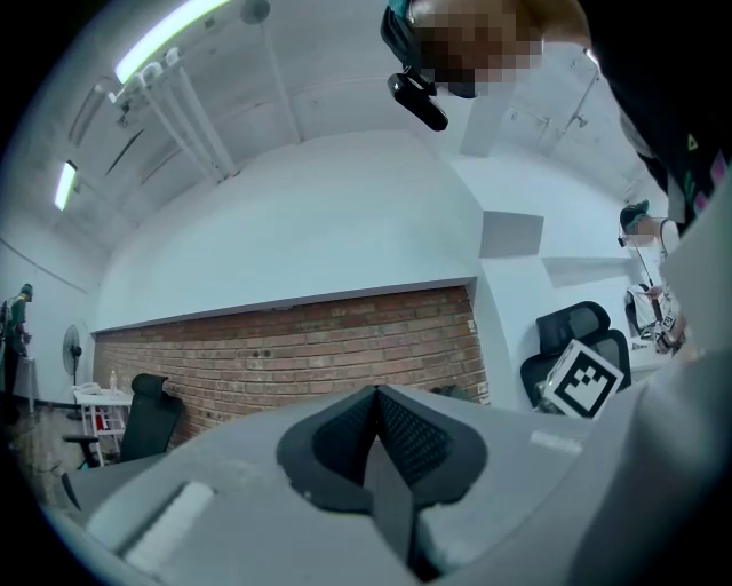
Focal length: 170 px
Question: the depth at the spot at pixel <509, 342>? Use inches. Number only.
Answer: 21.8

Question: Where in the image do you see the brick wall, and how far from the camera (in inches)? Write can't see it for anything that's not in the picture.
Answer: <287, 345>, 31.1 in

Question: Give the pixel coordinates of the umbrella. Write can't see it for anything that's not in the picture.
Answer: can't see it

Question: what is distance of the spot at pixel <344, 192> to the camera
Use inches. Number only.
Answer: 37.4

